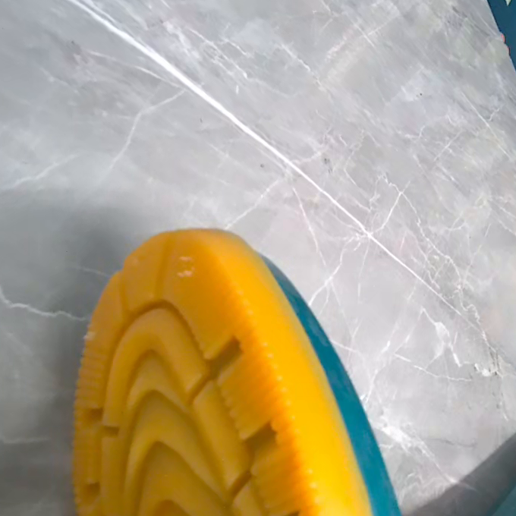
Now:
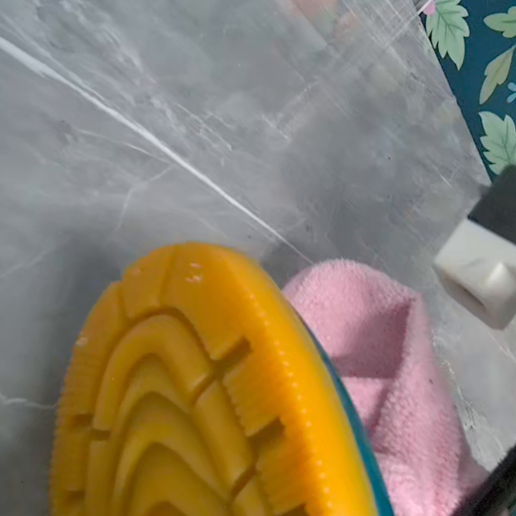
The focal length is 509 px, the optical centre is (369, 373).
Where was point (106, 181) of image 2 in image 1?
[114, 103]
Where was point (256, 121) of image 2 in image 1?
[276, 50]
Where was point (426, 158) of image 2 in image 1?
[462, 97]
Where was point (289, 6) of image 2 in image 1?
out of view
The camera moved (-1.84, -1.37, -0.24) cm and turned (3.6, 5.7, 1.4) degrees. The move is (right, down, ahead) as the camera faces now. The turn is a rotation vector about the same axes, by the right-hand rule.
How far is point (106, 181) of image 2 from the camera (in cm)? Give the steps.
Match in image 1: (114, 103)
Lens distortion: small, but non-square pixels can throw off triangulation
Depth by eye: about 18.2 cm
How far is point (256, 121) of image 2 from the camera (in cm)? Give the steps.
Match in image 1: (276, 50)
Lens distortion: small, but non-square pixels can throw off triangulation
Depth by eye: about 26.5 cm
